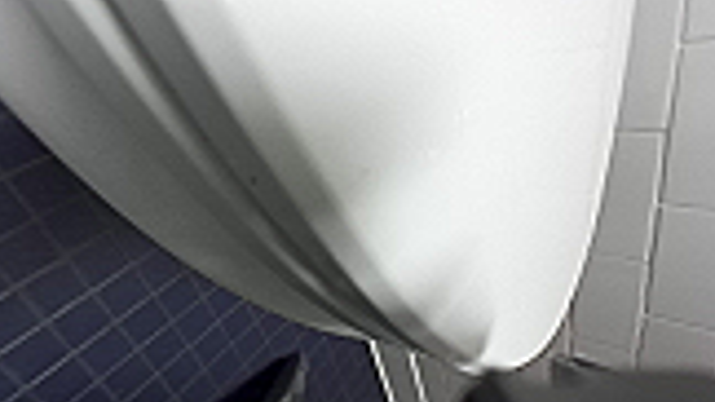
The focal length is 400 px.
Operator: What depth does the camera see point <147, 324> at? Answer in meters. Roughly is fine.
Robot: 0.52 meters
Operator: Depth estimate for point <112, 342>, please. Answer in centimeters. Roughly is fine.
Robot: 49 centimeters
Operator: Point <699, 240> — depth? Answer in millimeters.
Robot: 423 millimeters
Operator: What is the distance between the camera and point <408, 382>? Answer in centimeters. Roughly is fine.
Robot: 94 centimeters
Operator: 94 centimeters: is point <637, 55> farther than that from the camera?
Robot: no
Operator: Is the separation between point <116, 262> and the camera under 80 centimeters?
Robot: yes
